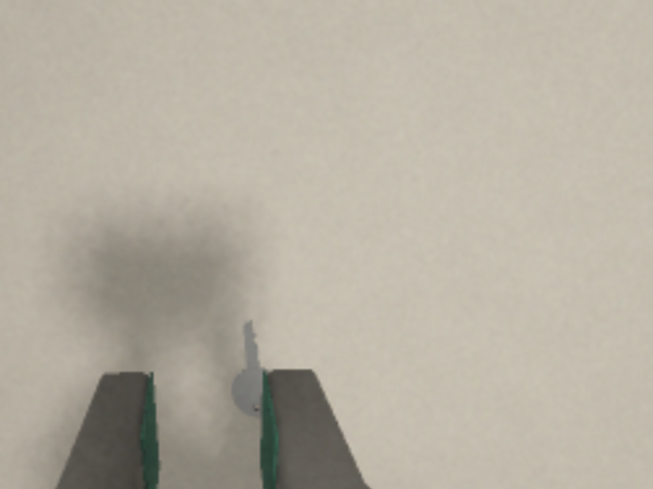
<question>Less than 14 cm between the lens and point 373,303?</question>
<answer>No.</answer>
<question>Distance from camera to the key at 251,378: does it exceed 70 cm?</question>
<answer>No.</answer>
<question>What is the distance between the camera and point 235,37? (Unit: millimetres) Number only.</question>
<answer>277</answer>
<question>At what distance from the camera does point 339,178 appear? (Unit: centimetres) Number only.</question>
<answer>27.2</answer>
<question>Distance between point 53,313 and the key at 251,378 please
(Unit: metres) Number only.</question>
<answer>0.120</answer>
